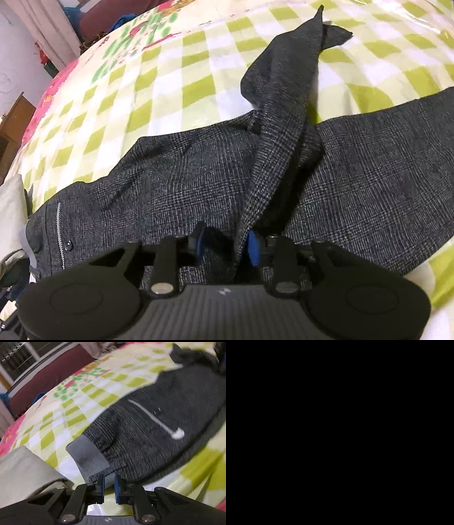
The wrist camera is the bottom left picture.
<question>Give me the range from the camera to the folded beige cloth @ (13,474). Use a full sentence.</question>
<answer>Seen from the camera, the folded beige cloth @ (13,474) lies at a depth of 214 millimeters.</answer>
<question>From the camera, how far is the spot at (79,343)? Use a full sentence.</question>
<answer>Seen from the camera, the spot at (79,343) lies at a depth of 1783 millimeters.</answer>
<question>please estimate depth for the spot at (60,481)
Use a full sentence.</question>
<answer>The range from the camera to the spot at (60,481) is 201 millimeters.</answer>
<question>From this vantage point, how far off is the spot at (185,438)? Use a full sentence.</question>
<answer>Looking through the camera, the spot at (185,438) is about 163 millimeters away.</answer>
